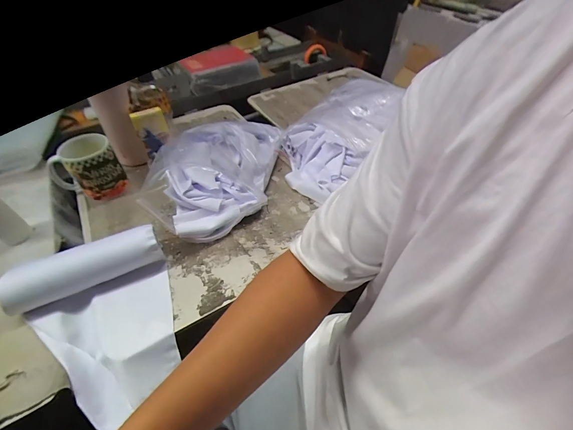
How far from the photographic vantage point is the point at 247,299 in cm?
30.0

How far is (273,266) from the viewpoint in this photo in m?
0.329

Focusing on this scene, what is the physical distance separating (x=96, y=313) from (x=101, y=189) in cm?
24.3

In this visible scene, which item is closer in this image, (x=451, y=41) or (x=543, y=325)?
(x=543, y=325)

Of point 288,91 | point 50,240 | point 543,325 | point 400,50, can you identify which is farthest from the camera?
point 400,50

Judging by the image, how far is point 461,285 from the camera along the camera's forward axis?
200 mm

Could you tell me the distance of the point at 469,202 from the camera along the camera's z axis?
192 mm

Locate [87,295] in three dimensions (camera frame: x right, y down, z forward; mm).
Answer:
(-288, 116, 432)

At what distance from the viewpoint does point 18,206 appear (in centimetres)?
56.1

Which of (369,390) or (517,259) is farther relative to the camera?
(369,390)

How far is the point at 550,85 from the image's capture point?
6.58 inches

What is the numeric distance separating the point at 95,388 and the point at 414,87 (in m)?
0.491

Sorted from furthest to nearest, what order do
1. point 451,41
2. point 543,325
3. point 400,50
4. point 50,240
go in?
point 400,50
point 451,41
point 50,240
point 543,325

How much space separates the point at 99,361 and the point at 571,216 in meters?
0.483

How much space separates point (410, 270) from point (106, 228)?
1.689 ft

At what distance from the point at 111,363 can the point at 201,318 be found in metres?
0.117

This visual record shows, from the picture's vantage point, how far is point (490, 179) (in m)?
0.185

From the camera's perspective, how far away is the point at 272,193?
1.893 ft

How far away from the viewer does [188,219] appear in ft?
1.609

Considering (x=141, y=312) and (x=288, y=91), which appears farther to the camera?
(x=288, y=91)

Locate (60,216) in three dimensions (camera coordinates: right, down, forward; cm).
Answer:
(-43.9, 0.3, 58.1)

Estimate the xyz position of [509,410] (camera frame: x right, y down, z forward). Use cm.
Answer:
(14.8, 13.0, 19.9)

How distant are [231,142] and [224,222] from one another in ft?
0.482
